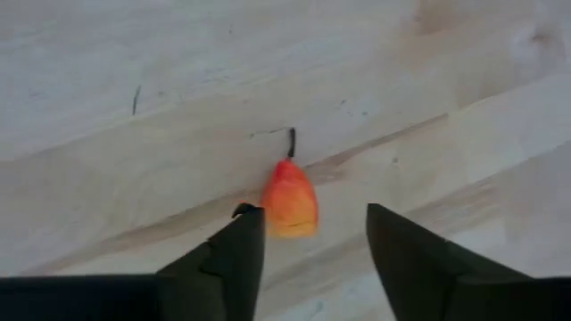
| the spot at pixel (377, 158) observed depth | 16.0 cm |
| farthest of the spot at pixel (405, 142) and the spot at pixel (28, 224) | the spot at pixel (405, 142) |
| direct distance the spot at pixel (202, 221)–the spot at pixel (405, 142) | 11.8 cm |
| less depth (the spot at pixel (202, 221) vs the spot at pixel (471, 53)) | the spot at pixel (202, 221) |
| depth reading for the spot at pixel (328, 245) | 15.7 cm |
